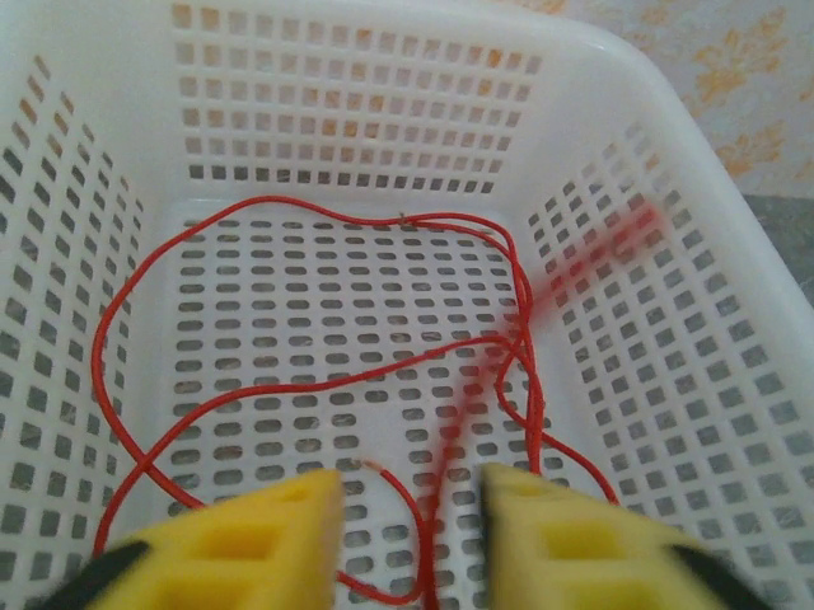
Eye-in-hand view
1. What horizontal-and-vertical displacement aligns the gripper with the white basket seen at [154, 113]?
left: 0.108 m, up: 0.054 m
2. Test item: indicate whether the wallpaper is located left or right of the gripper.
right
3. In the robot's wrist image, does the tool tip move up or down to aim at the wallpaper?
up
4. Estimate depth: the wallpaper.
0.278 m
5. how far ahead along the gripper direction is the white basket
0.155 m
